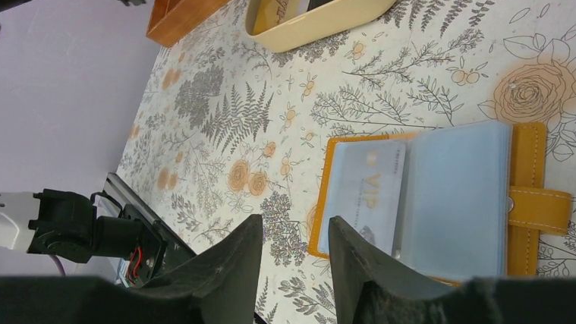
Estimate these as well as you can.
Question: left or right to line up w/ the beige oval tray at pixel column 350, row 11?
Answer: Right, judging by the image.

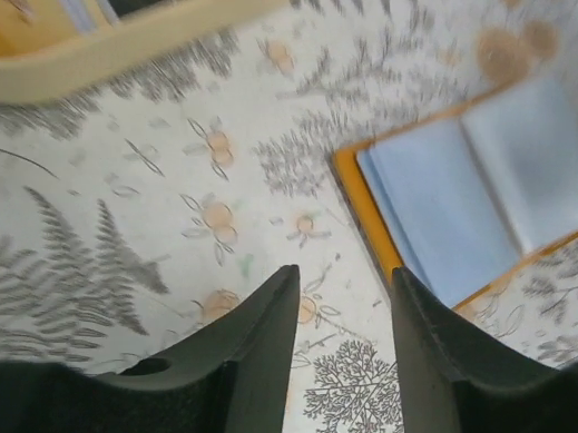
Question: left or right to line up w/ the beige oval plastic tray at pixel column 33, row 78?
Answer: Left, judging by the image.

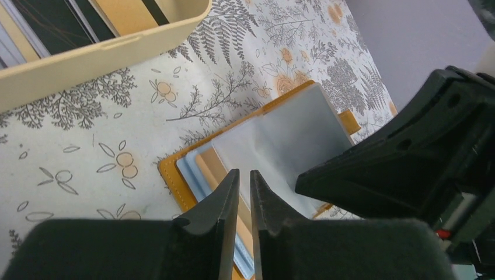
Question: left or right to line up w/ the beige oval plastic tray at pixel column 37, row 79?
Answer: Left, judging by the image.

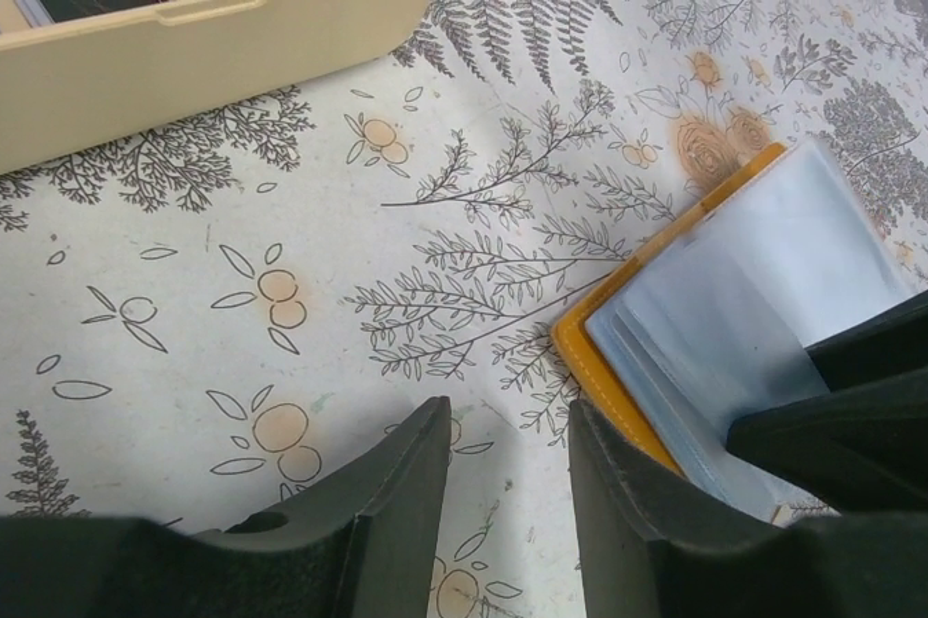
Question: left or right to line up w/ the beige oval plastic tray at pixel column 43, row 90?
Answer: Left, judging by the image.

